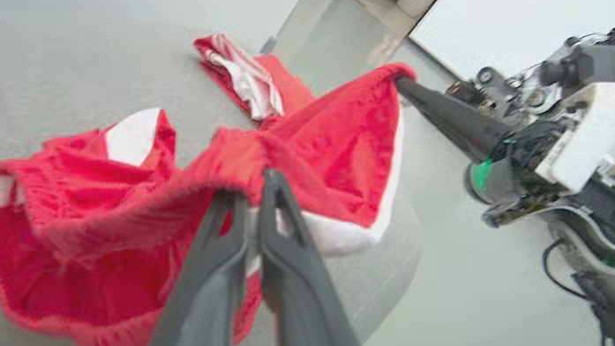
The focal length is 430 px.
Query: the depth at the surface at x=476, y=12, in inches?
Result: 140.6 inches
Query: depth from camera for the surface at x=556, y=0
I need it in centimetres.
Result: 325.1 centimetres
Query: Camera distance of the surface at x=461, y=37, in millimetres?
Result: 3656 millimetres
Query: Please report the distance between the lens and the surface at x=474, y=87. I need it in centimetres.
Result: 295.9 centimetres
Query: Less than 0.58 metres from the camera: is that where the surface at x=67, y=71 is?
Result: yes
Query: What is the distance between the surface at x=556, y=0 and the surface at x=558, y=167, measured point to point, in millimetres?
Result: 3613 millimetres
